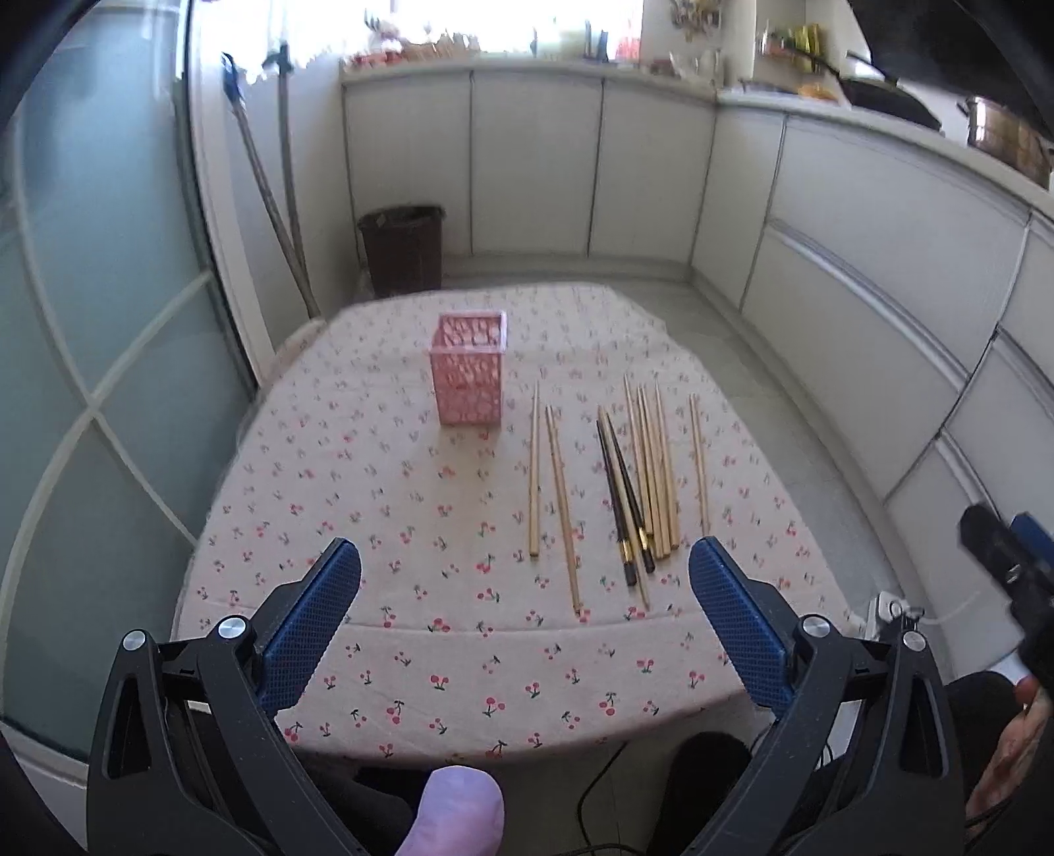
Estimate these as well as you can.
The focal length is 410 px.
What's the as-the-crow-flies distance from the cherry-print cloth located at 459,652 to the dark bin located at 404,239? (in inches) 40 inches
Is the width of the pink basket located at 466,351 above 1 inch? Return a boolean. true
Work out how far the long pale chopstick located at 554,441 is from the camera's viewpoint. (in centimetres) 42 centimetres
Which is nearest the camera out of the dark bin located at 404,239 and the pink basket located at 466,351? the pink basket
